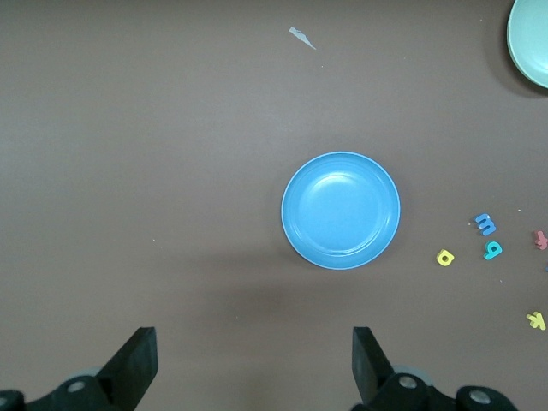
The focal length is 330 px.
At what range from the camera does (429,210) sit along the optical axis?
22.57 inches

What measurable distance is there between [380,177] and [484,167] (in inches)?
7.27

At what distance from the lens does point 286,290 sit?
1.937ft

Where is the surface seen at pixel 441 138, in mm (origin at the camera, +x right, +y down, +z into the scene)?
(280, -121, 560)

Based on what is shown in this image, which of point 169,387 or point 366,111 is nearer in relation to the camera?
point 366,111

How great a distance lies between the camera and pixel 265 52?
0.550 metres

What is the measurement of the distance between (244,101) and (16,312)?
22.14 inches

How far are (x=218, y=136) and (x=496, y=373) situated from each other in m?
0.655

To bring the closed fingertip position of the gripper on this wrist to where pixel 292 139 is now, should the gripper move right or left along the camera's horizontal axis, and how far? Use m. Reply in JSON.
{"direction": "right", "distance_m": 0.037}

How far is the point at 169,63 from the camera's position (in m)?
0.554

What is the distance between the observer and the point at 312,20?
21.40 inches

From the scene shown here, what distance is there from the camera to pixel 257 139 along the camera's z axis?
0.565 metres

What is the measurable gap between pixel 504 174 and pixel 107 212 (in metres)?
0.693

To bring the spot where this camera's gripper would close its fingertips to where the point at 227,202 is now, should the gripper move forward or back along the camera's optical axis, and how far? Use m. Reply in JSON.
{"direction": "forward", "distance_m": 0.412}

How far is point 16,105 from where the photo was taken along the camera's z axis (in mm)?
565

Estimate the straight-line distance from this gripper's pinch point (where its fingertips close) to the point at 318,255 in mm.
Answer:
411

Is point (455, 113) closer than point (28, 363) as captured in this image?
Yes

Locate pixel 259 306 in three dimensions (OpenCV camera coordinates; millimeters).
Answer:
(-32, 173, 594)

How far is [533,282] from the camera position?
0.583 meters

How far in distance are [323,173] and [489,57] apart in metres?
0.335

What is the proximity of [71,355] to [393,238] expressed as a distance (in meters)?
0.625

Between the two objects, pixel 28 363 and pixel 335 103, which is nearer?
pixel 335 103

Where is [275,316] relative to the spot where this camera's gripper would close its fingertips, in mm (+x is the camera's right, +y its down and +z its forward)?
(8, 130, 431)

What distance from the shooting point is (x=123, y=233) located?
0.585 m

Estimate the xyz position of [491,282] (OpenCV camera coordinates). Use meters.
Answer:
(0.382, 0.129, 0.584)
